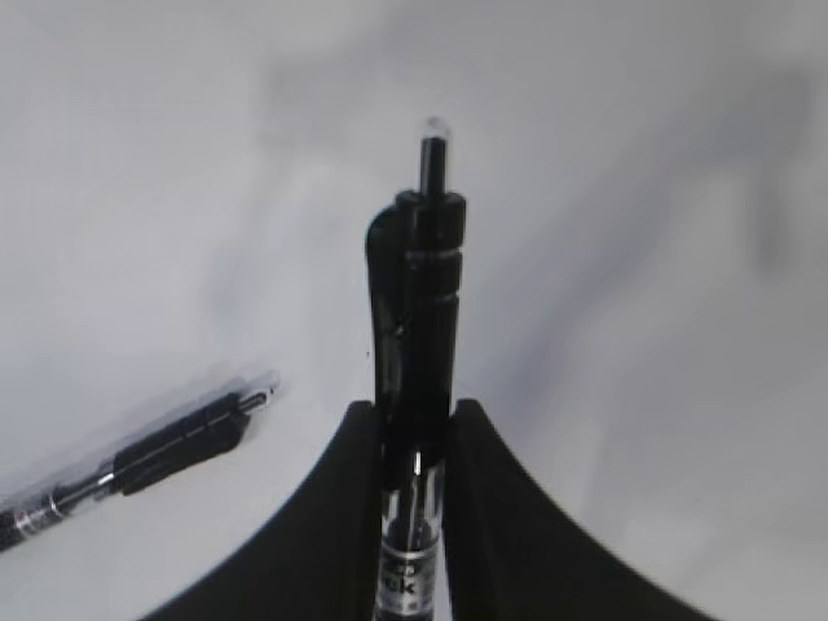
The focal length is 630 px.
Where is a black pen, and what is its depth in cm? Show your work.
Location: (419, 299)
Endpoints: (374, 368), (452, 374)
Apparent size = √((452 − 374)² + (374 − 368)²) = 78 px
Actual size ≈ 1.3 cm
Depth = focal length × actual size ÷ apparent size = 630 × 1.3 ÷ 78 = 10.5 cm
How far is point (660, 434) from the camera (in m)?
0.196
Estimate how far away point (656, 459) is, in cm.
19.7
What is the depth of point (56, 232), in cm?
20.0
